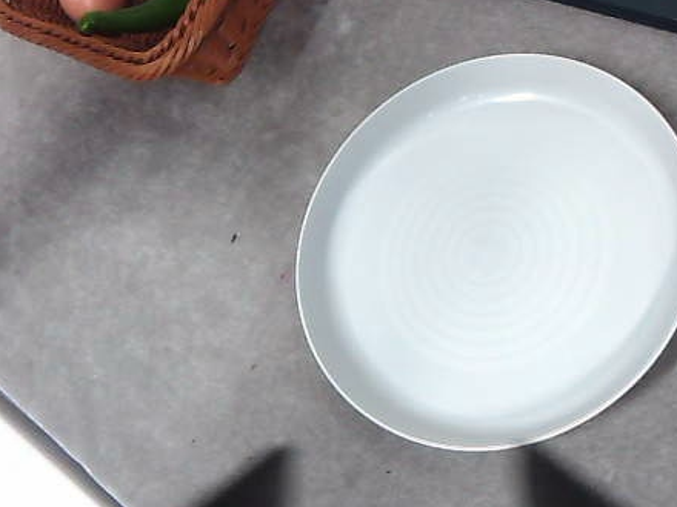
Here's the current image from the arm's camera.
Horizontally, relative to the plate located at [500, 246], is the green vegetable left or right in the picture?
Left.
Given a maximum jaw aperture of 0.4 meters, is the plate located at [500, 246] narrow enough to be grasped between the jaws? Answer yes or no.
Yes.
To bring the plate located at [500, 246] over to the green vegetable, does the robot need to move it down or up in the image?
Up.
